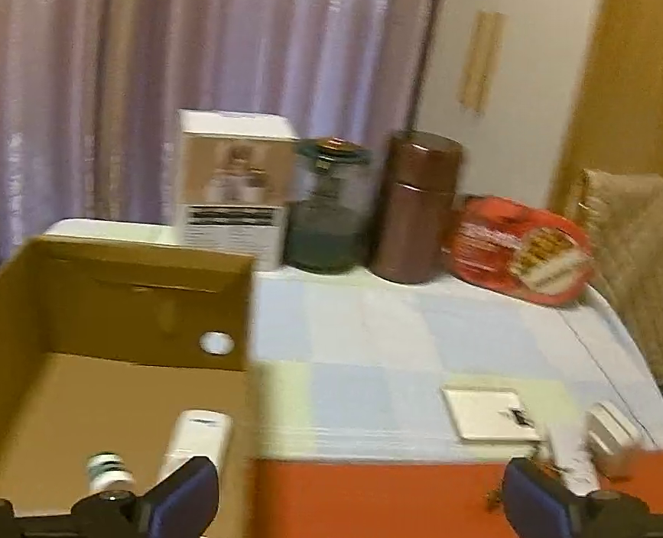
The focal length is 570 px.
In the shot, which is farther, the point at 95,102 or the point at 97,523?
the point at 95,102

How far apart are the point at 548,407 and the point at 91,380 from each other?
466 millimetres

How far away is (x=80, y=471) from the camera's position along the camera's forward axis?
398 mm

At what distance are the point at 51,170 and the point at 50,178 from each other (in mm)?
25

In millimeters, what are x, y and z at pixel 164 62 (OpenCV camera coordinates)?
(-450, -564, 1428)

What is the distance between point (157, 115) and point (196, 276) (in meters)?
1.15

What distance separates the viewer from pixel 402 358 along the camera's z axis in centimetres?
61.4

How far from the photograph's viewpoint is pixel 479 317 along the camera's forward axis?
2.371 feet

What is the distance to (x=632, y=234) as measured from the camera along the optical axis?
0.85 m

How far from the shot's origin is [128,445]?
434 millimetres

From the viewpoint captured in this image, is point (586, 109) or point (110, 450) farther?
point (586, 109)

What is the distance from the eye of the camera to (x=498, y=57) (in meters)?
1.07

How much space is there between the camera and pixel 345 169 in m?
0.71

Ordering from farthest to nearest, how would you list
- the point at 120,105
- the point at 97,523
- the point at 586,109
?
the point at 120,105, the point at 586,109, the point at 97,523

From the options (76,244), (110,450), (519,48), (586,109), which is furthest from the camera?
(519,48)

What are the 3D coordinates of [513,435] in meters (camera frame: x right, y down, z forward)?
(0.176, 0.159, 0.517)

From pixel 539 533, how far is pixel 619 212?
0.85m

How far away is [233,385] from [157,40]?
119.5 cm

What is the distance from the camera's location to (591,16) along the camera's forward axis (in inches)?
29.93

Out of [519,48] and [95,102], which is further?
[95,102]

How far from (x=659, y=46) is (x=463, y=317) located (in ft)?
1.85

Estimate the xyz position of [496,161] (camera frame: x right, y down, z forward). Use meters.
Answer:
(0.319, -0.215, 1.073)

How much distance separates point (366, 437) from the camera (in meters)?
0.49
